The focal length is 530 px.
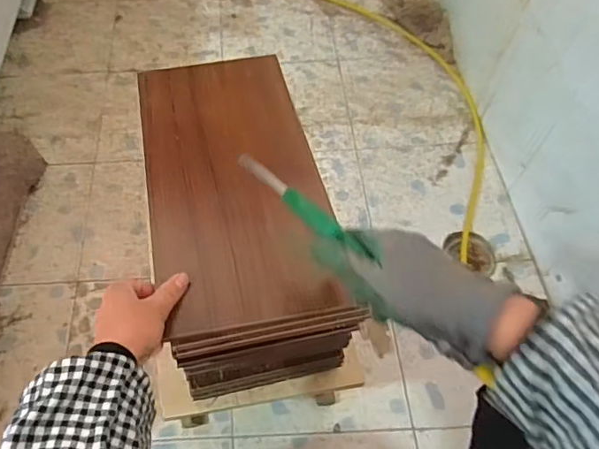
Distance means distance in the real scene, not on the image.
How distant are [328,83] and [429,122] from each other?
0.922ft

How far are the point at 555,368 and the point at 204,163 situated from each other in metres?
0.42

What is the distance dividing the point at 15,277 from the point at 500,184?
1.09m

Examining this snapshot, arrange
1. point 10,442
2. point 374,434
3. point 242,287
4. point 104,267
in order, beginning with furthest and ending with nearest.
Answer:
point 104,267, point 374,434, point 242,287, point 10,442

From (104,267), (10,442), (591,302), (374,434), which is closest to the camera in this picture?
(10,442)

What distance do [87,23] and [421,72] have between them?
992 millimetres

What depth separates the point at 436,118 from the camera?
1.38 m

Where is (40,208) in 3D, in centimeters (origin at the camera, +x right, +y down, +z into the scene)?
(-58.6, -3.7, 114.7)

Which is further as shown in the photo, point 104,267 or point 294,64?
point 294,64

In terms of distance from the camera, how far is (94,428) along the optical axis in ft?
1.15

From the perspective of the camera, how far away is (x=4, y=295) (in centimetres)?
104.0

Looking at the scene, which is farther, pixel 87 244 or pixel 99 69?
pixel 99 69

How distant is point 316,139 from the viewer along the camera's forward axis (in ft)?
4.30

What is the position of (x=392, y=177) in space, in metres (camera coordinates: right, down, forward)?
(0.212, -0.112, 1.265)

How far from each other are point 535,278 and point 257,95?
756 millimetres

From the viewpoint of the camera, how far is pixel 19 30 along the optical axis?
1486 mm

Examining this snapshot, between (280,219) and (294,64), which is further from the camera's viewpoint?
(294,64)

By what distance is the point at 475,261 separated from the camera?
117.6 cm

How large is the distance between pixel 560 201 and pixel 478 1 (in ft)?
1.84

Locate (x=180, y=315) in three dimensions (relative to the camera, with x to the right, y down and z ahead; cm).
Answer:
(-11.8, 8.9, 51.8)

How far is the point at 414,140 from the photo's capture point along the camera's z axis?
4.355 ft

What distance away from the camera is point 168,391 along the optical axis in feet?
2.22

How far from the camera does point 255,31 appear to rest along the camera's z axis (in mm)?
1545
